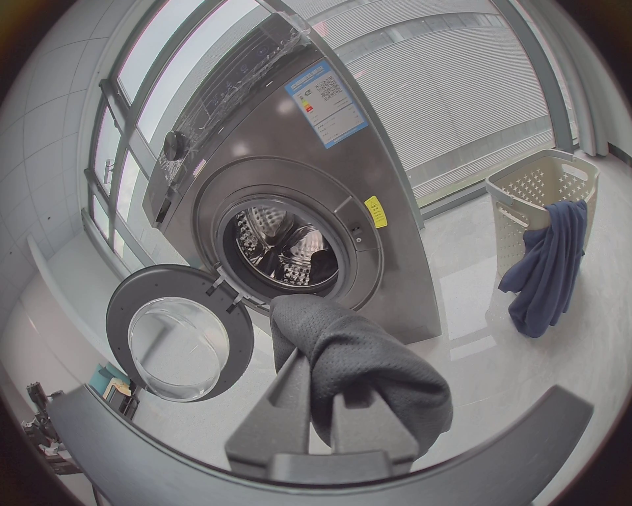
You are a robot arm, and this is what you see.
hey which is further back, pixel [316, 244] or pixel [362, 235]
Reply in plain English.
Pixel [316, 244] lies farther out.
From where this photo was taken, how far away is pixel [350, 285]? Reply in plain English.
It's about 370 mm away.
Estimate how far from the lens pixel [300, 238] is. Reply in plain English.
I'd estimate 681 mm.
Say which is more distant from the camera: pixel [447, 272] or pixel [290, 134]. Reply in plain English.
Pixel [447, 272] is deeper.
